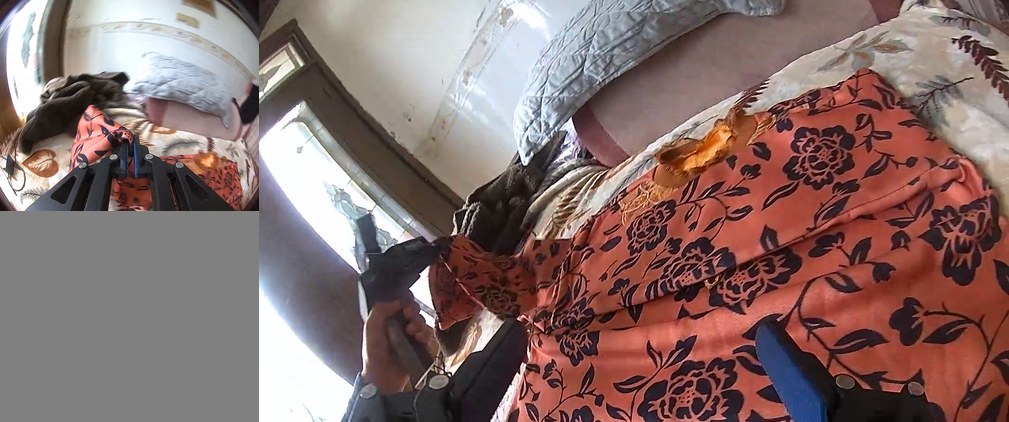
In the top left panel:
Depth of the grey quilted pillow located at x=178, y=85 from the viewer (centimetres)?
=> Around 37.1 centimetres
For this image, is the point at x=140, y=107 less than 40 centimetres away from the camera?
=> No
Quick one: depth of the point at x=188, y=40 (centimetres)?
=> Around 48.6 centimetres
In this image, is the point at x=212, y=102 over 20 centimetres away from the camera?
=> Yes
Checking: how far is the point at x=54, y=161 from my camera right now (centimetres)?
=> Around 21.5 centimetres
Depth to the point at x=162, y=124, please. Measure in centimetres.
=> Around 50.6 centimetres
